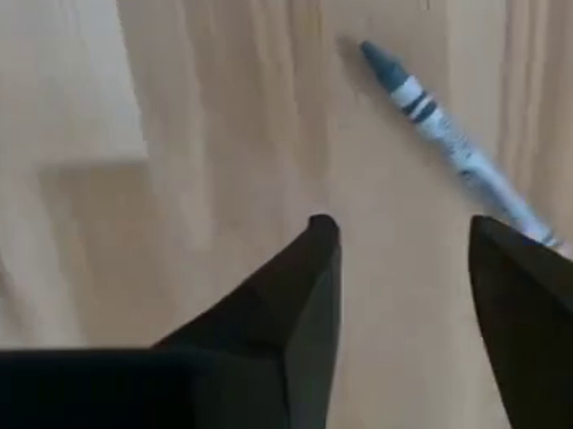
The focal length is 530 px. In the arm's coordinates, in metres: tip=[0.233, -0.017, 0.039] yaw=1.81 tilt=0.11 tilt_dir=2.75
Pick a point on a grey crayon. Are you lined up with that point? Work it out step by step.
Grey crayon: at (459, 148)
Where the gripper would land: (386, 162)
Gap right in the image ≈ 0.022 m
Gap up in the image ≈ 0.004 m
Image right, in the arm's axes = (cos(yaw), sin(yaw)) = (cos(1.81), sin(1.81)) = (-0.237, 0.972)
Image up, in the arm's axes = (-sin(yaw), cos(yaw)) = (-0.972, -0.237)
Move = gap right × image right + gap up × image up = 0.022 × (-0.237, 0.972) + 0.004 × (-0.972, -0.237) = (-0.009, 0.020) m
New position = tip + move = (0.233, -0.017) + (-0.009, 0.020) = (0.224, 0.003) m
Distance to move = √((-0.009)² + 0.020²) = 0.022 m
Lined up (within 0.02 m)? 0.022 ≥ 0.02, so no
